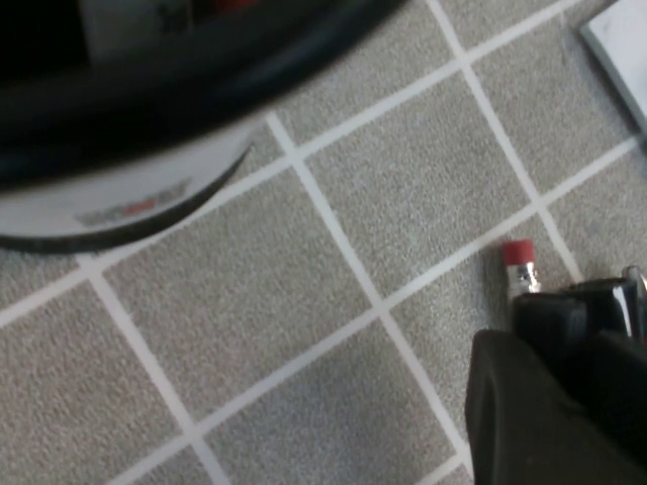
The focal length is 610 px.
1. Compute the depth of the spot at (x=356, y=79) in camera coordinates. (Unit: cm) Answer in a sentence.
The picture puts the spot at (x=356, y=79) at a depth of 14 cm.
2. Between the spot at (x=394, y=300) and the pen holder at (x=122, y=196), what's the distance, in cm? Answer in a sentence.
The 3D distance between the spot at (x=394, y=300) and the pen holder at (x=122, y=196) comes to 8 cm.
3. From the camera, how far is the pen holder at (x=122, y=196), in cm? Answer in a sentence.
The pen holder at (x=122, y=196) is at a depth of 7 cm.
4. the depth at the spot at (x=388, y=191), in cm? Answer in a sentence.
The picture puts the spot at (x=388, y=191) at a depth of 14 cm.
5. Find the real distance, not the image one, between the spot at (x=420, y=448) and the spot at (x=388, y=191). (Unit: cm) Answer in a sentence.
The distance of the spot at (x=420, y=448) from the spot at (x=388, y=191) is about 6 cm.
